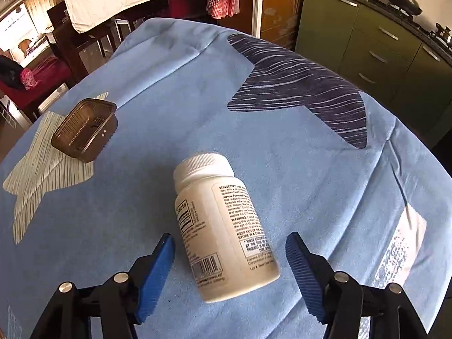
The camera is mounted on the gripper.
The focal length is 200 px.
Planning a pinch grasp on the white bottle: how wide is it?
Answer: About 1.6 inches
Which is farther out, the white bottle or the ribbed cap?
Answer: The ribbed cap
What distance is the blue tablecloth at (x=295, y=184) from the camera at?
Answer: About 6.2 inches
